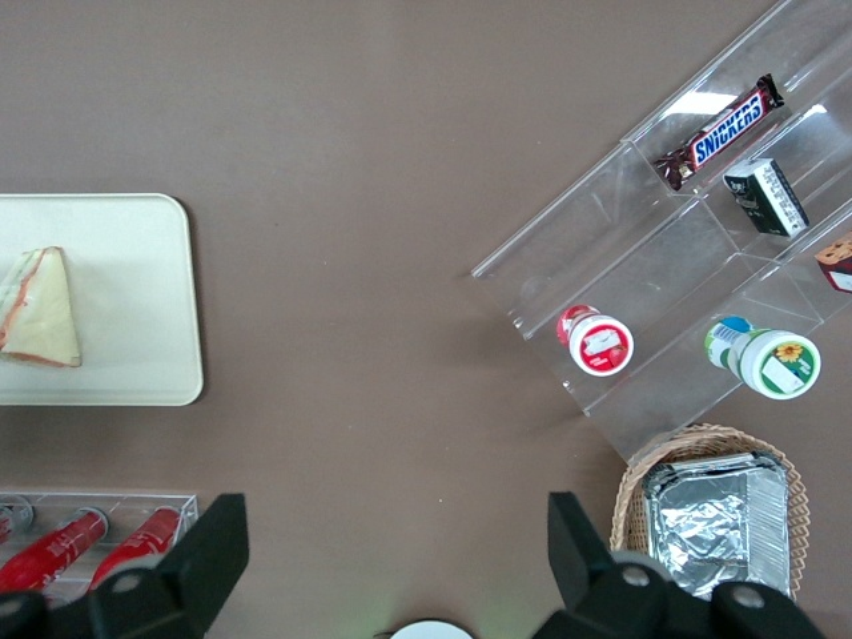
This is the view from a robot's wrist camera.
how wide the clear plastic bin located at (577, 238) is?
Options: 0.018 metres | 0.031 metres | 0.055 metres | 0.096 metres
0.096 metres
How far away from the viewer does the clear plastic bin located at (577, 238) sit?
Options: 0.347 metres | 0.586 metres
0.586 metres
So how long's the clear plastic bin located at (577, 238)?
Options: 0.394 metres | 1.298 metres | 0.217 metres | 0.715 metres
0.217 metres
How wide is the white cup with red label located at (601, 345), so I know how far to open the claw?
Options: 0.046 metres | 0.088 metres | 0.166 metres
0.046 metres
